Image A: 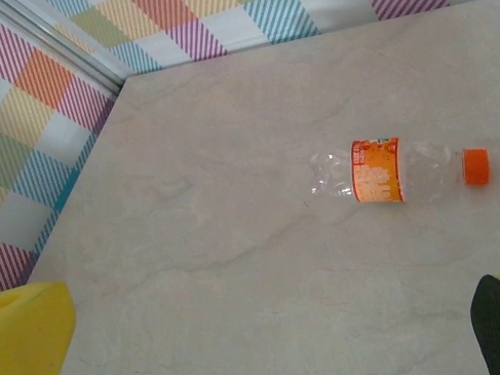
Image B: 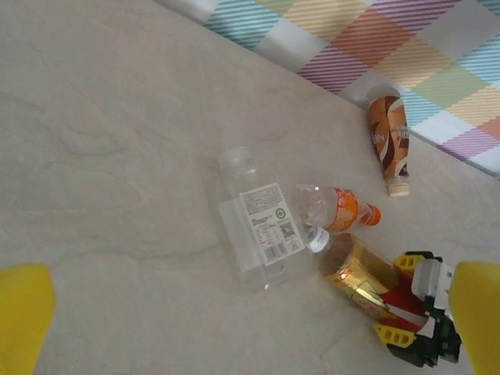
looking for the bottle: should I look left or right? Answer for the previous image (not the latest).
Right.
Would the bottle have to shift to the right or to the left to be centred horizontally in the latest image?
Left.
